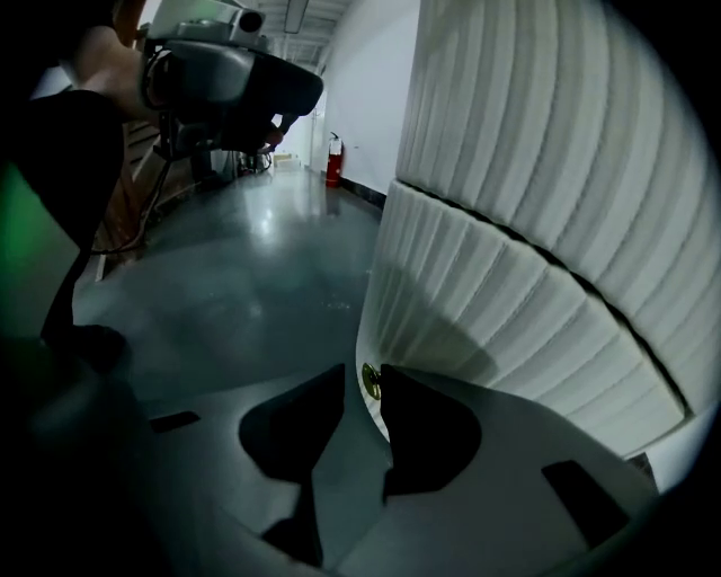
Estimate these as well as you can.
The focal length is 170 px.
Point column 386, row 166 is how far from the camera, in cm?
88.7 centimetres

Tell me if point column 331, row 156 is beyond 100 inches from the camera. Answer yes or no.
no

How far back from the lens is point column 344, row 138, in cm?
135.8 centimetres

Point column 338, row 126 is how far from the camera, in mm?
1421 millimetres

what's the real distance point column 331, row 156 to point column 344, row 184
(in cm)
29.7 centimetres

